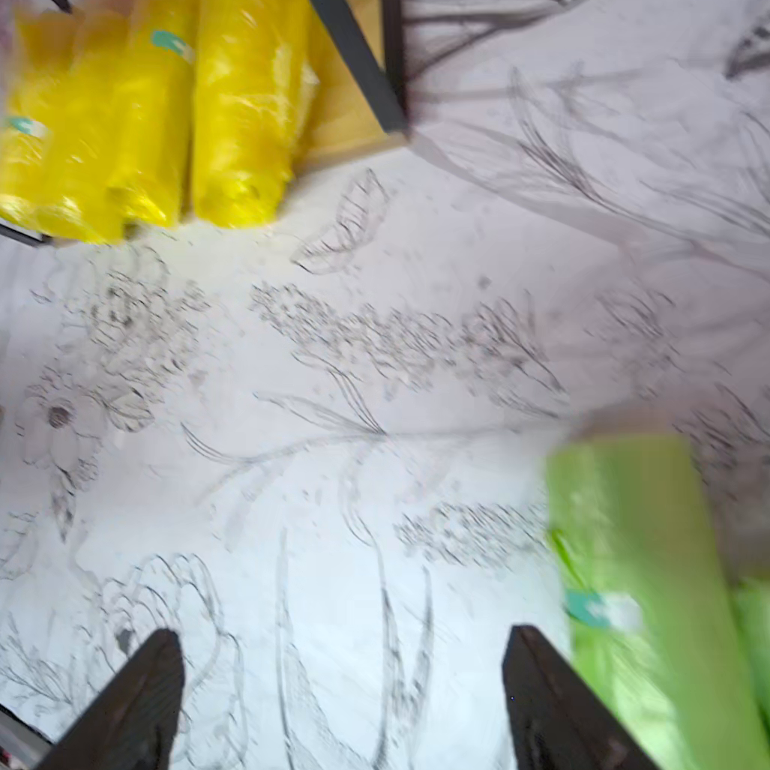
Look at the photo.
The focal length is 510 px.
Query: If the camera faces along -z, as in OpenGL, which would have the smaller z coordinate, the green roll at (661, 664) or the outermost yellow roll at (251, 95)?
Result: the outermost yellow roll
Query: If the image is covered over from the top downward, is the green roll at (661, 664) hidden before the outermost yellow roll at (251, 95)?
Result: no
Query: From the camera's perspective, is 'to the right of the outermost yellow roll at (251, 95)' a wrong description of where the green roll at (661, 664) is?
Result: no
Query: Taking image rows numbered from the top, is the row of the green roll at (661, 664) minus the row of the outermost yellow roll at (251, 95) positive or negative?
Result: positive
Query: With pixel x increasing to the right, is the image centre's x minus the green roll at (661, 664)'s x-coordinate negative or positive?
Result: negative
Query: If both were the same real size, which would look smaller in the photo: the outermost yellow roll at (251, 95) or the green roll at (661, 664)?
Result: the outermost yellow roll
